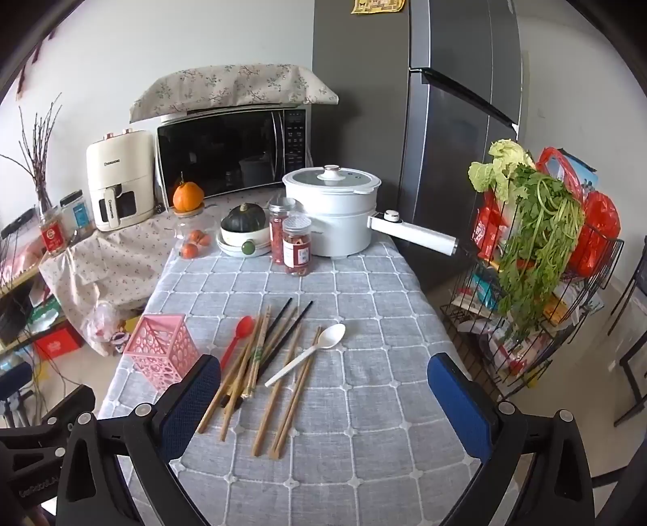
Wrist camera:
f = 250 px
### Guess how far pixel (490, 186) is from the lens. Use a full sentence.
From where the picture was taken, pixel (490, 186) is about 37.8 cm away.

### Guess how far pixel (483, 357) is from the lens. Use a full sentence.
From where the picture was taken, pixel (483, 357) is about 46.4 cm away.

### Guess how far pixel (310, 315) is from the lens. Use a full sentence.
From where the picture was taken, pixel (310, 315) is about 44.5 cm away.

